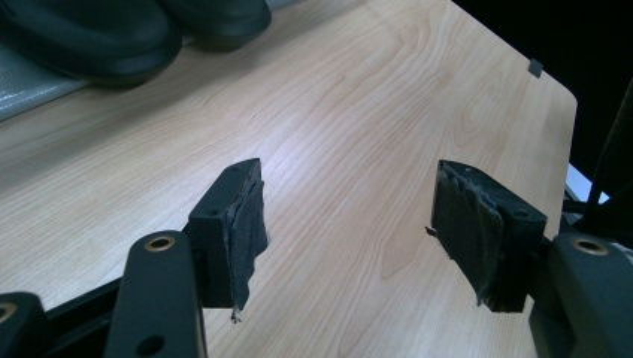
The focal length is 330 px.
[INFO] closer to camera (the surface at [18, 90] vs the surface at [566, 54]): the surface at [18, 90]
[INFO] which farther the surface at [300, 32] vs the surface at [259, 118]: the surface at [300, 32]
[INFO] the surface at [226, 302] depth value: 7.6 cm
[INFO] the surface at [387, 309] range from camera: 20.8 cm
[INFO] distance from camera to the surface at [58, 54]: 18.9 cm
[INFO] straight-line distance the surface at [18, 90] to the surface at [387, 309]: 26.0 cm
